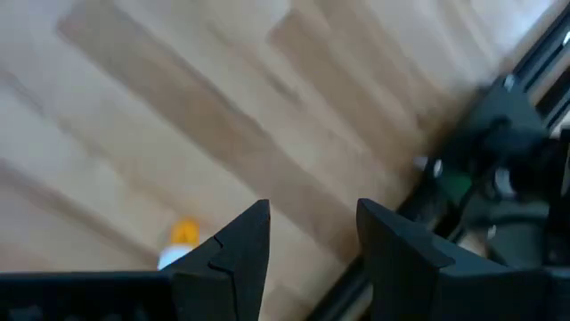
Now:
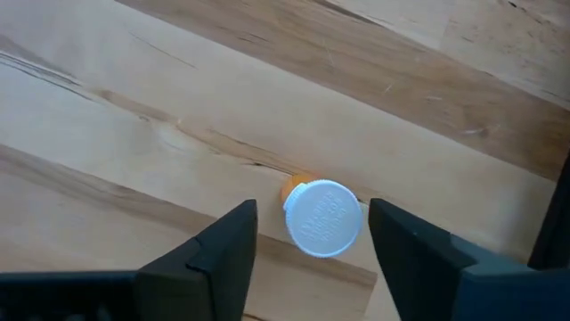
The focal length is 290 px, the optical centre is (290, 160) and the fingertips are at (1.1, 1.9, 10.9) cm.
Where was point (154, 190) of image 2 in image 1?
[92, 204]
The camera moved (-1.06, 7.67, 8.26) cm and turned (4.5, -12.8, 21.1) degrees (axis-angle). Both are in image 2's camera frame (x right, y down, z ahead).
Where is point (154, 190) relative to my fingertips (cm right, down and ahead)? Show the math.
In image 1: (92, 204)
Lens distortion: small
Corrected for the turn = (92, 204) rotated by (-4.5, 12.8, -21.1) degrees = (201, 273)
Parallax in y = 273 - 190 = 83 px
Pixels from centre = 273 - 160 = 113 px
Depth = (focal length * move down - pixels from centre * move ahead) / parallax = (290 * 7.67 - 113 * 8.26) / 83 = (2224.3 - 933.38) / 83 = 1290.92 / 83 = 15.6 cm
Right of the camera = (x - centre x) * depth / focal length = (154 - 290) * 15.6 / 290 = -7.3 cm
Down from the camera = (y - centre y) * depth / focal length = (190 - 160) * 15.6 / 290 = 1.6 cm
Offset = (right, down, depth) - fingertips = (-7.3, 1.6, 15.6) - (1.1, 1.9, 10.9) = (-8.4, -0.3, 4.7) cm
Between the fingers? no
